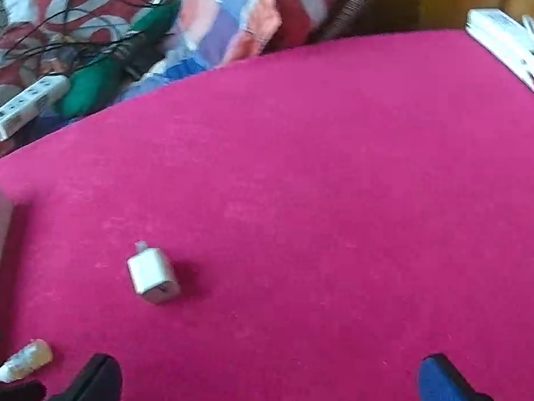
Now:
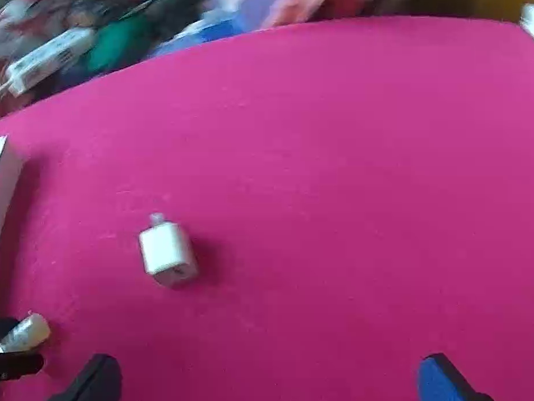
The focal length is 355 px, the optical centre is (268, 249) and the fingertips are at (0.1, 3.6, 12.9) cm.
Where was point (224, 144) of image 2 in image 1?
[197, 175]
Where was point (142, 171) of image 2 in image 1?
[125, 206]
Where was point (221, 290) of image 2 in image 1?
[206, 304]
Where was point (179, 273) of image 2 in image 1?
[165, 291]
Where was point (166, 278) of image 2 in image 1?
[154, 296]
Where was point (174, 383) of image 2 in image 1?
[169, 389]
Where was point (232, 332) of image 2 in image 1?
[217, 339]
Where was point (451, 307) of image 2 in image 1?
[428, 305]
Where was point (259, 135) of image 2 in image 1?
[228, 163]
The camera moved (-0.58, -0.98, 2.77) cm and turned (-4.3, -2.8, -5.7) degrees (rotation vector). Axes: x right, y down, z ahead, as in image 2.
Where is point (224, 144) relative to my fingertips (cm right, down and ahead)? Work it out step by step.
Match in image 1: (197, 175)
Lens distortion: small
With the camera's turn undone = (197, 175) rotated by (4.3, 2.8, 5.7) degrees = (223, 142)
Shift in y = 142 - 144 = -2 px, too small to triangulate
Depth by eye: about 24.9 cm
Right of the camera: about -3.2 cm
Down from the camera: about -7.7 cm
Offset = (right, down, depth) - fingertips = (-3.2, -7.7, 24.9) - (0.1, 3.6, 12.9) = (-3.3, -11.3, 12.0) cm
Would the fingertips close on that exact spot? no
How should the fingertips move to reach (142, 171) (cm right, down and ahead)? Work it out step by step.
Match in image 1: (125, 206)
Lens distortion: small
With the camera's turn undone = (125, 206) rotated by (4.3, 2.8, 5.7) degrees = (149, 167)
Shift in x = 149 - 142 = 7 px, too small to triangulate
Depth by eye: about 25.1 cm
Right of the camera: about -9.5 cm
Down from the camera: about -5.9 cm
Offset = (right, down, depth) - fingertips = (-9.5, -5.9, 25.1) - (0.1, 3.6, 12.9) = (-9.6, -9.5, 12.2) cm
Would the fingertips close on that exact spot? no
